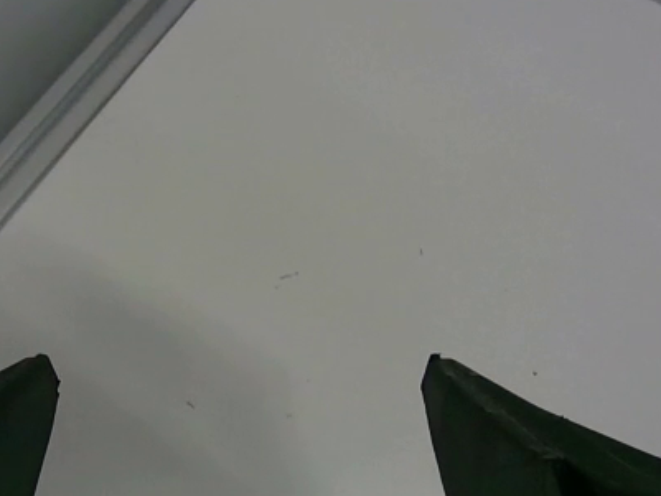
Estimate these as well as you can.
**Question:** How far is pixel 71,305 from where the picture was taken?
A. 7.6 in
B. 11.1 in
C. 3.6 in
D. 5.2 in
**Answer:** B.

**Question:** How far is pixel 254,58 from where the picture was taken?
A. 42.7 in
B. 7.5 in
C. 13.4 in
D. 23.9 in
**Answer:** C.

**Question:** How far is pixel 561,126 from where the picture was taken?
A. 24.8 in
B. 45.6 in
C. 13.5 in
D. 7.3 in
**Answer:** C.

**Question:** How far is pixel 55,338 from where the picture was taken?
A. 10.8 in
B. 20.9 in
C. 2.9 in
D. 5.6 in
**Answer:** A.

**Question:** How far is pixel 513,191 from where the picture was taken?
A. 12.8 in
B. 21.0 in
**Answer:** A.

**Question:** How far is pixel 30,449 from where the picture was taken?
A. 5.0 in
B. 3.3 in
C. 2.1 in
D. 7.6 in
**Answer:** A.

